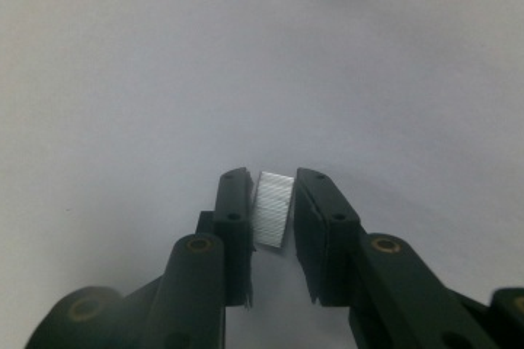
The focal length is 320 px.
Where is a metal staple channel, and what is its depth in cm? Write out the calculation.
Position in the image: (275, 185)
Opposite edges: (264, 243), (277, 174)
Apparent size = √((277 − 264)² + (243 − 174)²) = 70 px
Real size ≈ 2.1 cm
Distance from the camera = focal length × real size / apparent size = 320 × 2.1 / 70 = 9.6 cm
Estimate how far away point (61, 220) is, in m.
0.12
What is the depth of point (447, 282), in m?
0.10
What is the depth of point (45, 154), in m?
0.13
